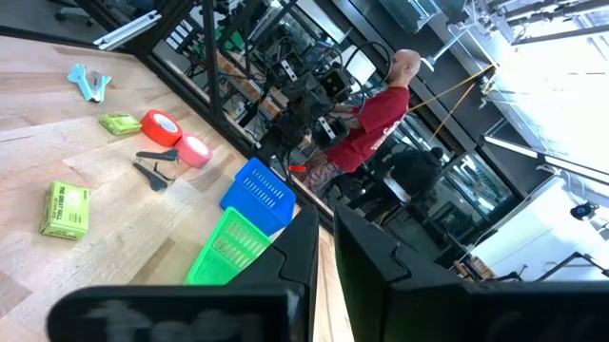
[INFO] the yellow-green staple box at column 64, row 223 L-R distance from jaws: 0.204 metres left
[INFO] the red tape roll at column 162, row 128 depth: 0.474 metres
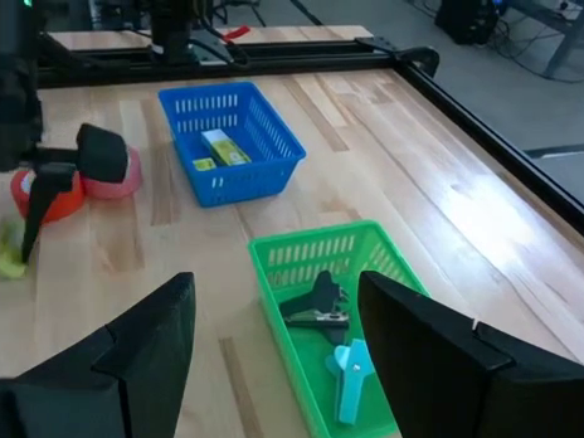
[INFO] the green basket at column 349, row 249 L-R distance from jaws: 0.073 metres right
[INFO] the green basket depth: 0.345 metres
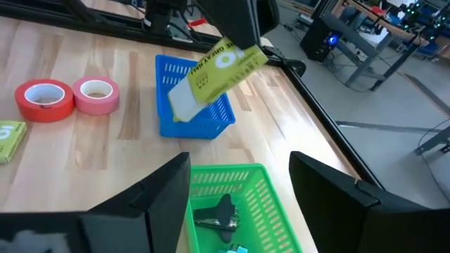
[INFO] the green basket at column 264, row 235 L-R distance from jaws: 0.039 metres right
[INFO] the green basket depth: 0.278 metres
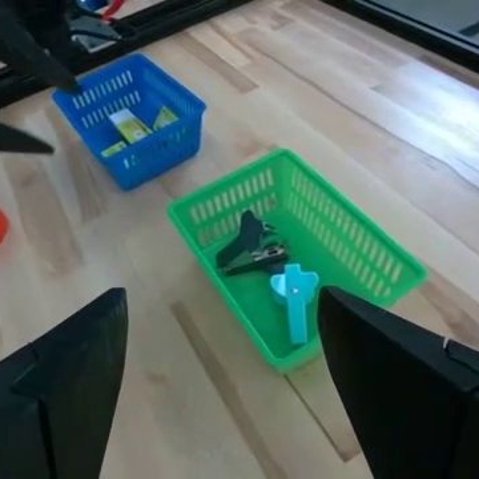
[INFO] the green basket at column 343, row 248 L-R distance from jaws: 0.103 metres right
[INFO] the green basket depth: 0.325 metres
